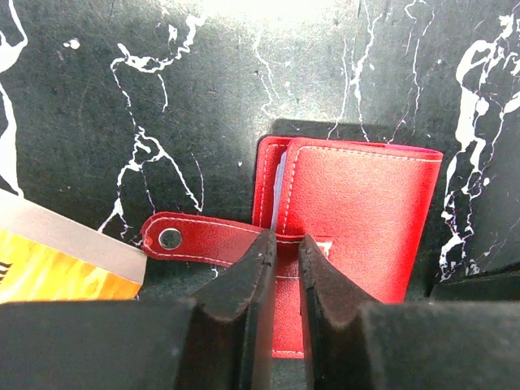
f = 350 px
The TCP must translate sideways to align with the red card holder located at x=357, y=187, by 3.0 centimetres right.
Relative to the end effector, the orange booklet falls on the left.
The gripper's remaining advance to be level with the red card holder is 1.6 centimetres.
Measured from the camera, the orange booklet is 11.7 centimetres away.
